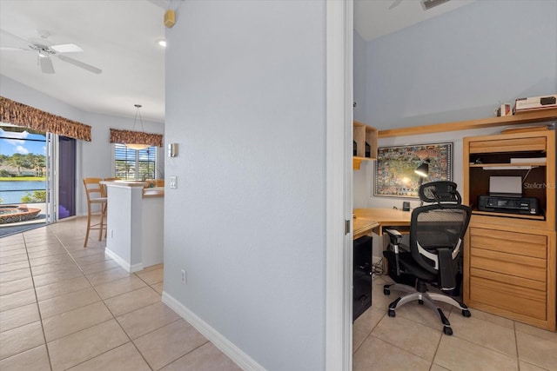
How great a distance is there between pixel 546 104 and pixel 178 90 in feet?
9.69

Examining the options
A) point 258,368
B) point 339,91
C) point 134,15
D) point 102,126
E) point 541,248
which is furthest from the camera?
point 102,126

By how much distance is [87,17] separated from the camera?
8.79 ft

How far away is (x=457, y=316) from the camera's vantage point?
2.05m

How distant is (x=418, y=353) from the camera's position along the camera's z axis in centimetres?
162

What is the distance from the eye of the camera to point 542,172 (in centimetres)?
216

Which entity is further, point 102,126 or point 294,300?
point 102,126

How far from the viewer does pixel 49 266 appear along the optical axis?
3.05 metres

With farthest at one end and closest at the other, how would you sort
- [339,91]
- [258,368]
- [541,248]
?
1. [541,248]
2. [258,368]
3. [339,91]

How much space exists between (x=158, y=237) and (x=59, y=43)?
2891 mm

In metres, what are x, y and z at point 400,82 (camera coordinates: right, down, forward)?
(1.56, -1.32, 3.15)

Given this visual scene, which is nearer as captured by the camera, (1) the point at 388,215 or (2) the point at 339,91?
(2) the point at 339,91

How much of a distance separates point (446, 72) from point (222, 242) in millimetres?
3082

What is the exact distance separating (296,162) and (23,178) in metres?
7.59

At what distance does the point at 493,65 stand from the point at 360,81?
136cm

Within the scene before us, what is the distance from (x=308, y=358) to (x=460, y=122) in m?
2.68

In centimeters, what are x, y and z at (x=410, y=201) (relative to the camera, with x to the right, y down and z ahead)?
(162, 19, 304)

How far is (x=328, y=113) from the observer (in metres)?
1.08

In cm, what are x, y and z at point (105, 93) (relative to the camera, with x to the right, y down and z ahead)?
(-356, -190, 507)

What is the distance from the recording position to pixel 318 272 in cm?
113

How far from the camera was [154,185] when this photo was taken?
18.2 feet

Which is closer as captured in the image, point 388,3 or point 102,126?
point 388,3

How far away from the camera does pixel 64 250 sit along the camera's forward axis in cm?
366
